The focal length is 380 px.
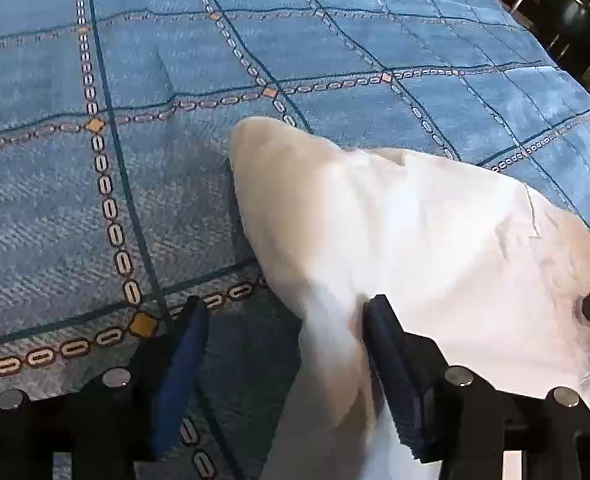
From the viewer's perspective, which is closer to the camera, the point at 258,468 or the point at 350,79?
the point at 258,468

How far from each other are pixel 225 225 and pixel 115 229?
5.6 cm

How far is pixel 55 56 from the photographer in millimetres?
213

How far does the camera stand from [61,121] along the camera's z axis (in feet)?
0.617

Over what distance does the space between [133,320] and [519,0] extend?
1.719 metres

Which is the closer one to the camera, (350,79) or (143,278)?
(143,278)

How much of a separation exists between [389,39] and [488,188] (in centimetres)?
27.5

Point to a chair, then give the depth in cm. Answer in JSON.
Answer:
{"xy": [576, 22], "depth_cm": 117.0}

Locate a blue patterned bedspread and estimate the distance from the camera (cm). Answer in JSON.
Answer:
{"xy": [54, 151], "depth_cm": 17.7}

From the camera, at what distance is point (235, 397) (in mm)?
147

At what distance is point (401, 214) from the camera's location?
15.2 cm

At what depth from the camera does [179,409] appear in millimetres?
81

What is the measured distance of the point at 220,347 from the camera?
6.16 inches

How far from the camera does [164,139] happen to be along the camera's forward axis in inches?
8.15

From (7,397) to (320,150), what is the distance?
5.40 inches

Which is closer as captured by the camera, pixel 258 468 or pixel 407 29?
pixel 258 468

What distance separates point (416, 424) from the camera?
0.235ft

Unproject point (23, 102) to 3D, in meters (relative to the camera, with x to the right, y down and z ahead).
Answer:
(-0.176, -0.086, 0.185)

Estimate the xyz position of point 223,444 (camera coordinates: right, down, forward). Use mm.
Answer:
(-28, 83, 135)
